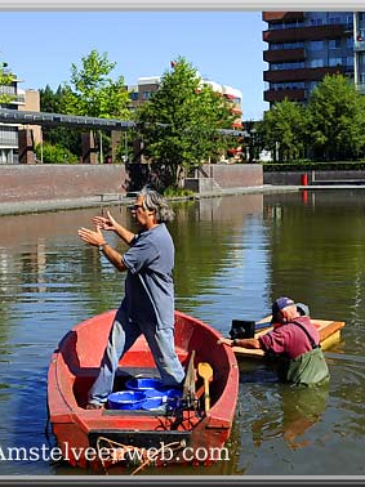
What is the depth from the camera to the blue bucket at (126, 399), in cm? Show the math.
Opposite edges: (107, 398), (145, 397)
True span parallel to the image plane ≈ 33.3 cm
Span in pixels = √((145 - 107)² + (398 - 397)²) = 38 px
Focal length ≈ 800 px
Depth = focal length · true span / span in pixels = 800 · 33.3 / 38 = 701.1 cm
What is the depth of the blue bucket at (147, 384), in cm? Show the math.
Opposite edges: (125, 384), (163, 384)
True span parallel to the image plane ≈ 35.6 cm
Span in pixels = 163 - 125 = 38 px
Depth = focal length · true span / span in pixels = 800 · 35.6 / 38 = 749.5 cm
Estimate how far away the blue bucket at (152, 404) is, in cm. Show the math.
Opposite edges: (140, 404), (164, 404)
True span parallel to the image plane ≈ 20.1 cm
Span in pixels = 164 - 140 = 24 px
Depth = focal length · true span / span in pixels = 800 · 20.1 / 24 = 670.0 cm
